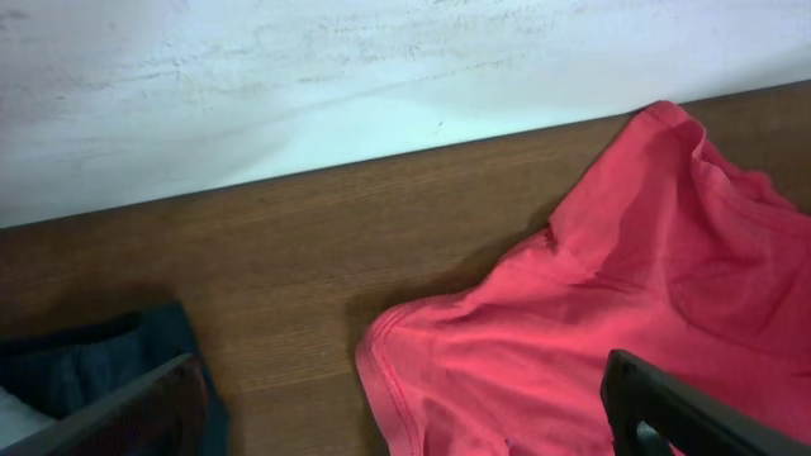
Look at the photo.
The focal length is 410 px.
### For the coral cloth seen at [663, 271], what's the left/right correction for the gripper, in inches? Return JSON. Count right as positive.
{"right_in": 7.1}

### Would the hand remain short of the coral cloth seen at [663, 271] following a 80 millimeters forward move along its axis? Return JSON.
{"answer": true}

